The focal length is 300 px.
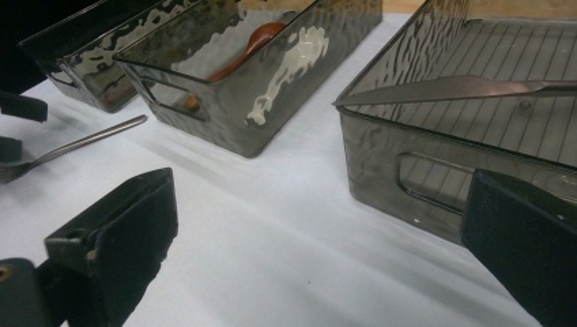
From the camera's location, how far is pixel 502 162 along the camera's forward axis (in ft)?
0.357

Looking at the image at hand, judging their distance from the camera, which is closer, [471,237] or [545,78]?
[471,237]

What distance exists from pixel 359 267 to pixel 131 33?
0.354 meters

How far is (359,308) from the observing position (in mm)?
155

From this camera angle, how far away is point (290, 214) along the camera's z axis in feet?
0.669

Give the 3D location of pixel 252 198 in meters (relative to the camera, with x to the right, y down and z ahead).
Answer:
(-0.027, 0.026, 0.221)

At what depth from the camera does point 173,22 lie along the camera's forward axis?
30.9 cm

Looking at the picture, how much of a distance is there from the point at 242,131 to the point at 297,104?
0.067 metres

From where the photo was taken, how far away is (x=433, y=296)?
5.92 inches

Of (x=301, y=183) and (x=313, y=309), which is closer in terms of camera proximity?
(x=313, y=309)

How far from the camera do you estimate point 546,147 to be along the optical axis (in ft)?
0.620

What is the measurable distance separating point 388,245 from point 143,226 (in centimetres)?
14.3

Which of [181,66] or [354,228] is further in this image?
[181,66]

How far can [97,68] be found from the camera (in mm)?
328

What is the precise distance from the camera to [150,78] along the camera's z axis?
250mm

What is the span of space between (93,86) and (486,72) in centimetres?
39.8

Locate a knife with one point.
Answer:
(449, 87)

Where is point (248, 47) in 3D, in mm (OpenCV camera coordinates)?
(-49, -142, 363)
